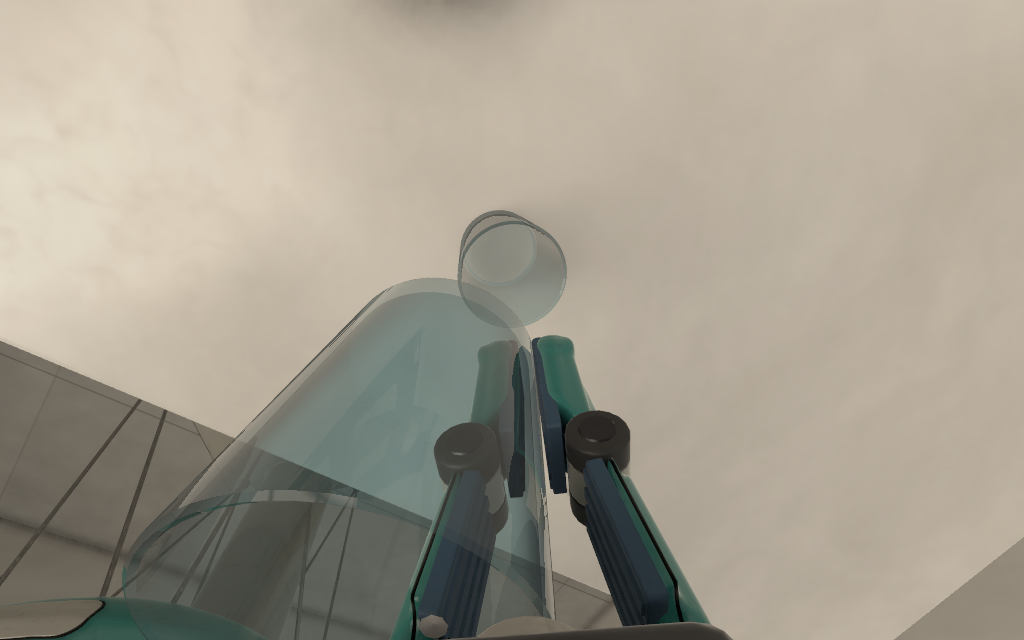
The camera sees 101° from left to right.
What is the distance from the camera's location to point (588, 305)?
1.346 feet

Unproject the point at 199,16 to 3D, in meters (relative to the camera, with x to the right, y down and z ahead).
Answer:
(-0.214, -0.208, 0.293)

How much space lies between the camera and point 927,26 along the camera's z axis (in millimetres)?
359

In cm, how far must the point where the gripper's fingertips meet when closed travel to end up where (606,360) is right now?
31.5

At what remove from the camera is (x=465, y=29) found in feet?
1.036

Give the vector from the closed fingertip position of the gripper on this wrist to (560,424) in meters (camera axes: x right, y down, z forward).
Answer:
(0.006, 0.002, -0.032)

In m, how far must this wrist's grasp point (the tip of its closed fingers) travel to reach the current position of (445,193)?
0.263

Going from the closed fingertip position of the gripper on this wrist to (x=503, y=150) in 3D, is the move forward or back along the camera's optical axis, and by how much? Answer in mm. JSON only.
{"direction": "forward", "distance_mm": 215}

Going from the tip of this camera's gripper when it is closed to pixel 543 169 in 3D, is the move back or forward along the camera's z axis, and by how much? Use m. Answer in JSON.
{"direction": "forward", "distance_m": 0.225}

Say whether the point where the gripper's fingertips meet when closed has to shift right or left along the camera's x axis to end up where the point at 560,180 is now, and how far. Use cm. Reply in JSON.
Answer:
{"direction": "right", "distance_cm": 3.6}

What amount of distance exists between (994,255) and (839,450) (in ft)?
0.865

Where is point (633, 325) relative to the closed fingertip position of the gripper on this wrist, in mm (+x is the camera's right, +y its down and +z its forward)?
(115, -18, 290)

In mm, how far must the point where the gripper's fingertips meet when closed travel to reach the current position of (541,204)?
266

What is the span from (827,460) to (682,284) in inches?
12.92

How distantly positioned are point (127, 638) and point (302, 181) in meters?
0.421

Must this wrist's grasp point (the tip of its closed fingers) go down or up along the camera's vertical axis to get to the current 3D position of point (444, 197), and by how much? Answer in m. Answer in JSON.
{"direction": "up", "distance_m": 0.126}

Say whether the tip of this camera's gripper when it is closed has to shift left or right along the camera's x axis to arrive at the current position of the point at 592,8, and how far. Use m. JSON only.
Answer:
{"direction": "right", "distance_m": 0.055}

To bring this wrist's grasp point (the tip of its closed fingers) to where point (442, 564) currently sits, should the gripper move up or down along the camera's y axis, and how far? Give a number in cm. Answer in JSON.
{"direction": "down", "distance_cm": 1.9}

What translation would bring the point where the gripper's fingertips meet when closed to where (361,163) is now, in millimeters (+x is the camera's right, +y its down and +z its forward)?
(-125, -147, 205)

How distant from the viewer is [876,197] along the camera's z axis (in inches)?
16.12
